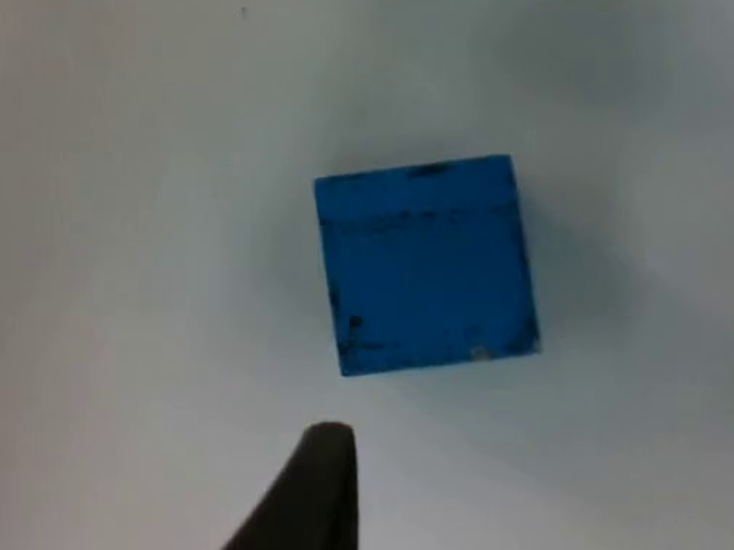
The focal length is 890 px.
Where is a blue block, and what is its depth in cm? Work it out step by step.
Pixel: (430, 288)
Opposite edges: (413, 167), (440, 364)
Size in the image = sqrt((440 - 413)^2 + (364 - 167)^2) = 199 px
True size: about 4.8 cm
Depth = focal length * true size / size in the image = 890 * 4.8 / 199 = 21.5 cm
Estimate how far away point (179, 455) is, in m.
0.259
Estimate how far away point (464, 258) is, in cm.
21.2
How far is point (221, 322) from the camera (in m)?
0.261
